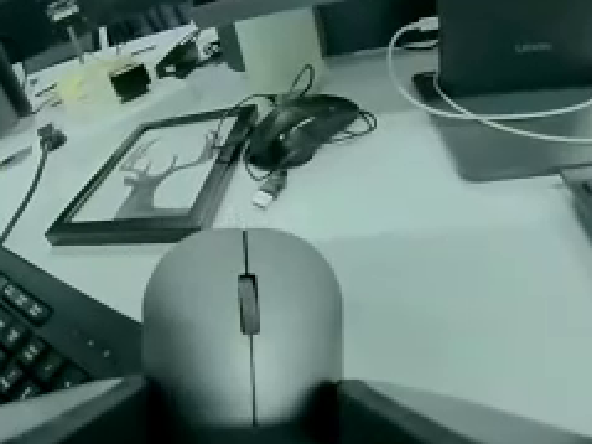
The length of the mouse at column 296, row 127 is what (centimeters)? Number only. 9.8
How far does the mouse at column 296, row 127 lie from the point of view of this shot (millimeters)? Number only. 306
